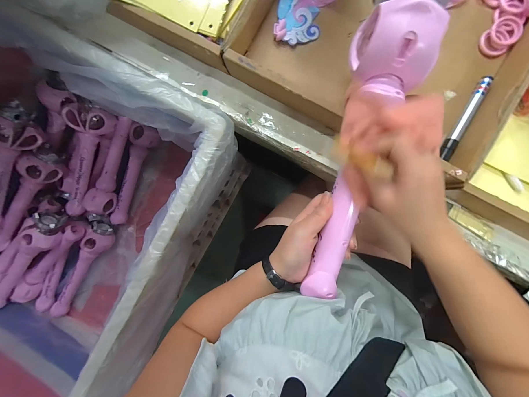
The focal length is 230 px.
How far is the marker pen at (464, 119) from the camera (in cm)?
31.7
